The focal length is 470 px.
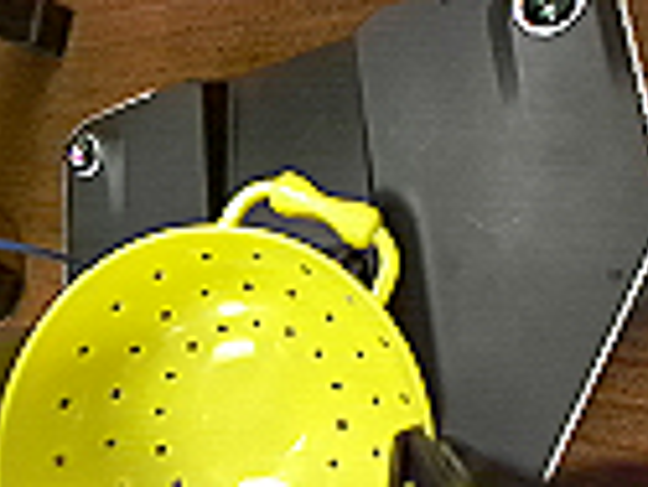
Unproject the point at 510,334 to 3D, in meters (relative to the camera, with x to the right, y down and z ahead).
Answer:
(0.147, 0.072, 0.359)

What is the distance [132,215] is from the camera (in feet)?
1.874

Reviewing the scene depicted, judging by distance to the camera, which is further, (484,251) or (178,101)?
(178,101)

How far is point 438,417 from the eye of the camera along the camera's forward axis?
372mm

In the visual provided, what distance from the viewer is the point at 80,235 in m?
0.603

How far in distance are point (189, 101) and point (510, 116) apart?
0.360 metres

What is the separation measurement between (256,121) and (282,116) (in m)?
0.036

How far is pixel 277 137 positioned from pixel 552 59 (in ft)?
0.960

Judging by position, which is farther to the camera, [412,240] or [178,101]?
[178,101]

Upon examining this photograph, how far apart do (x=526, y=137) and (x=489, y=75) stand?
0.066 meters

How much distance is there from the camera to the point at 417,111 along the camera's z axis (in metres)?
0.421

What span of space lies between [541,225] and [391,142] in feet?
0.495

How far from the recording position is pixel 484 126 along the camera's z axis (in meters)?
0.395

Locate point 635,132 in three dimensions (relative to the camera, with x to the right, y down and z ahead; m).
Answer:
(0.240, -0.086, 0.345)

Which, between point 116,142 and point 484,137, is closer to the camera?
point 484,137

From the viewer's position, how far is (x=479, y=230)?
383 mm

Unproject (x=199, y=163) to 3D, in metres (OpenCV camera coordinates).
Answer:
(-0.138, -0.090, 0.535)

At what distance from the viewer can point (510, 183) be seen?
0.379m

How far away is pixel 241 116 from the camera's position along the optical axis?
1.869ft

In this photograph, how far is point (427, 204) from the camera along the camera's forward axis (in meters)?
0.404

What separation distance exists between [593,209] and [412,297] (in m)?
0.159
